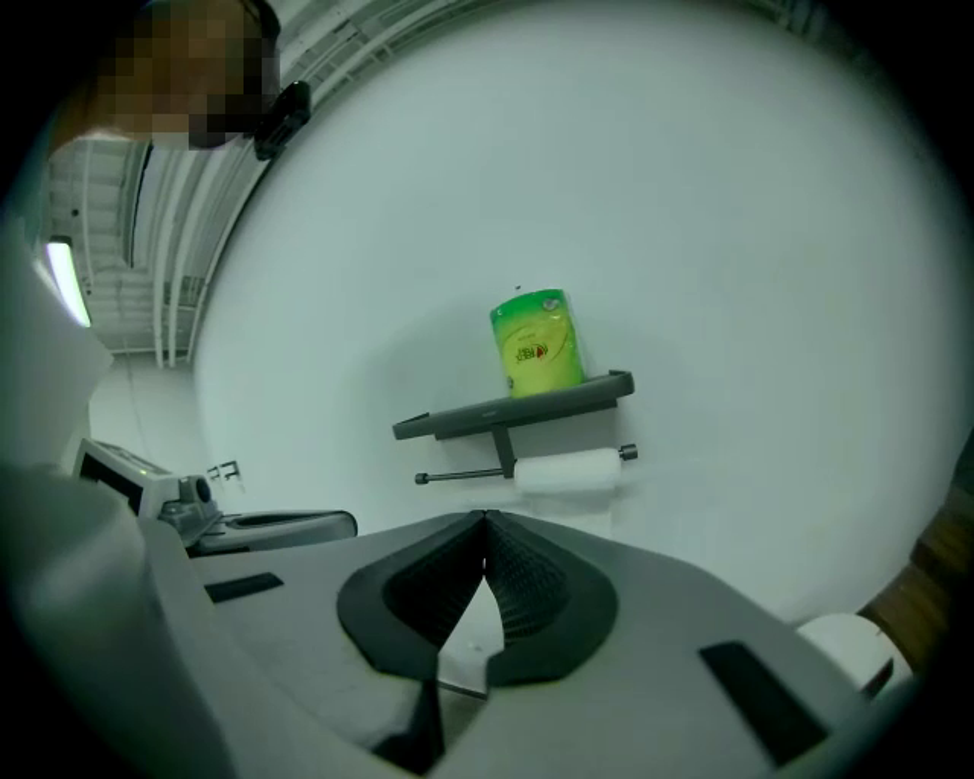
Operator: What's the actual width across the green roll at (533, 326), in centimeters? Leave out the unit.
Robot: 7.7
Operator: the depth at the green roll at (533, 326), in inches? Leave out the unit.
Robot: 8.6
